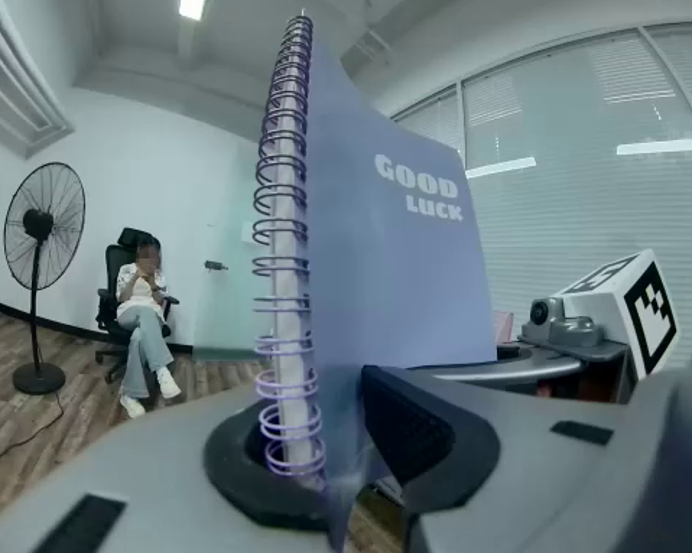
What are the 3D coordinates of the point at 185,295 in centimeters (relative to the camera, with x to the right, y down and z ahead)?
(-157.4, 21.3, 186.6)

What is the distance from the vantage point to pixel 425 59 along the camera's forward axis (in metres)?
1.134

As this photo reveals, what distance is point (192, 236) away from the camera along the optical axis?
187.4cm

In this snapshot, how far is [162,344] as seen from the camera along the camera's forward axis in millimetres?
1123

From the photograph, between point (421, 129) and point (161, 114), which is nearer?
point (421, 129)

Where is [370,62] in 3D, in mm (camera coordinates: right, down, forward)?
(279, -2259, 1693)

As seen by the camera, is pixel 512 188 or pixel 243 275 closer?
pixel 512 188

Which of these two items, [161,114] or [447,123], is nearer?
[447,123]

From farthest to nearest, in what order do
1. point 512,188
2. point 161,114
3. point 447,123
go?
point 161,114, point 447,123, point 512,188

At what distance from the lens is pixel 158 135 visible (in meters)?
1.539

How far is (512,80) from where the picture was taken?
2.227 feet

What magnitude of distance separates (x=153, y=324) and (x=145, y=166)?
5.317 feet

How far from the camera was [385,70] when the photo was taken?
4.930ft

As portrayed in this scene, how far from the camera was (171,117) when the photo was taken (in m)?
1.579

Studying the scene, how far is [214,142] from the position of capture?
74.44 inches

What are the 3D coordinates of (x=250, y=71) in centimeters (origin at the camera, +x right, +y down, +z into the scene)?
(-118.8, -253.6, 190.3)

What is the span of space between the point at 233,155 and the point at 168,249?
1218 millimetres

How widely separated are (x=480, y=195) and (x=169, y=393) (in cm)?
192.4

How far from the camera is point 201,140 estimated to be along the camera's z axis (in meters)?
1.809

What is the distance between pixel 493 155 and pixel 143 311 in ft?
7.169

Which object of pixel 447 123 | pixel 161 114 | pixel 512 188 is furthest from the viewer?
pixel 161 114

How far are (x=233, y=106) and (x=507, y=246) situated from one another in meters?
2.987

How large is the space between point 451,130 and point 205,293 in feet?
7.966
